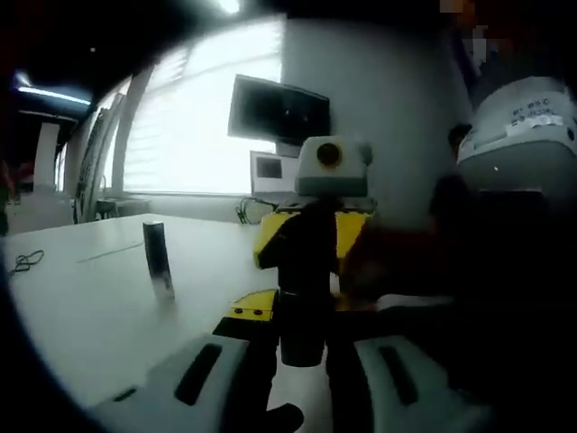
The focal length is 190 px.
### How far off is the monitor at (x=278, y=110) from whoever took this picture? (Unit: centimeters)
93.1 cm, roughly.

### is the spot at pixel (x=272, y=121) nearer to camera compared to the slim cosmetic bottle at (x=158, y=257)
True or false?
false

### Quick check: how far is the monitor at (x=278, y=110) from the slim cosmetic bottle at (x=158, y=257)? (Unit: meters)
roughly 0.935 m

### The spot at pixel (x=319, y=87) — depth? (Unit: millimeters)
1119 mm.

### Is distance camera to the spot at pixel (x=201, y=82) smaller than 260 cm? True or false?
true

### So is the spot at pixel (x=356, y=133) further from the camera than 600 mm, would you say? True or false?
true

